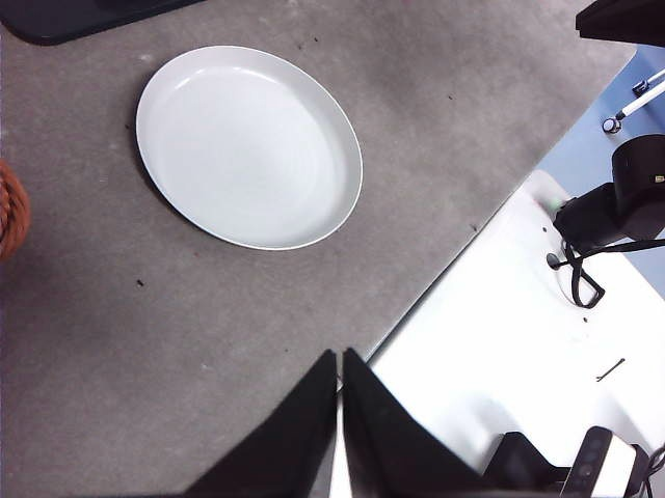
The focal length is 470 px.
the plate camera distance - 0.395 m
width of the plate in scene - 0.186 m
